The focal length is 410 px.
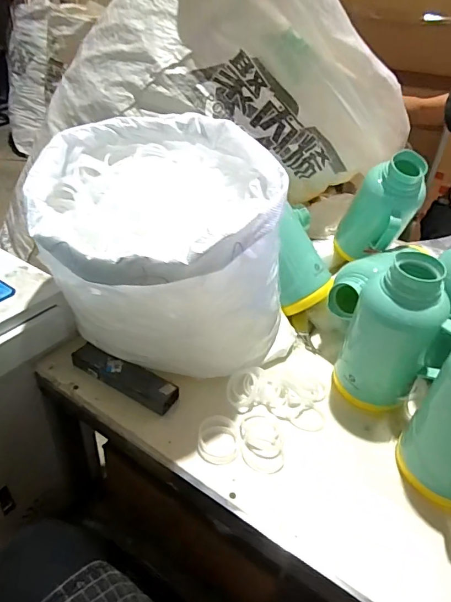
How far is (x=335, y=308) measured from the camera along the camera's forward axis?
74.0cm

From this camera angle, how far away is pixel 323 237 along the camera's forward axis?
101.2 cm

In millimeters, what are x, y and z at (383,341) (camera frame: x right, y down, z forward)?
(240, 62, 627)

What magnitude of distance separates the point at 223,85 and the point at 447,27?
6.337 ft

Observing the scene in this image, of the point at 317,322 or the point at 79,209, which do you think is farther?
the point at 317,322

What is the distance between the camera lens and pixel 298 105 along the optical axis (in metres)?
0.907

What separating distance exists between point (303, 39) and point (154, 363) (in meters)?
0.689

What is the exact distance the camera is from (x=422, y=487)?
0.590 meters

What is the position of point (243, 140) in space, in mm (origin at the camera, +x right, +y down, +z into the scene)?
(27, -234, 601)

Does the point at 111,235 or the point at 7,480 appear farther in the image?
the point at 7,480

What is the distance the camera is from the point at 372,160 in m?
0.969

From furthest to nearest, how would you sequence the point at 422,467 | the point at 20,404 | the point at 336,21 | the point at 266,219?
the point at 336,21 → the point at 20,404 → the point at 422,467 → the point at 266,219

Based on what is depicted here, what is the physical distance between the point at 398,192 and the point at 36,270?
691 millimetres

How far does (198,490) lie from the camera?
571mm

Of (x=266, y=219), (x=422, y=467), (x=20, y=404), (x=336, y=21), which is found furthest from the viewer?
(x=336, y=21)

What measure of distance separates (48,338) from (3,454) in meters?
0.222

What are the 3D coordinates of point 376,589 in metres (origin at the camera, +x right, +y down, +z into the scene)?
(0.180, 0.344, 0.492)

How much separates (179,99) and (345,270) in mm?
484

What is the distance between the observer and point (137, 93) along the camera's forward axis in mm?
852

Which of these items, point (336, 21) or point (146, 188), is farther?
point (336, 21)

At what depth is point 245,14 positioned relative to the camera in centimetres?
79.1

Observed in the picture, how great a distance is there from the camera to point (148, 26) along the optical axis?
860 mm

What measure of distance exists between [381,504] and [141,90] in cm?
86.0
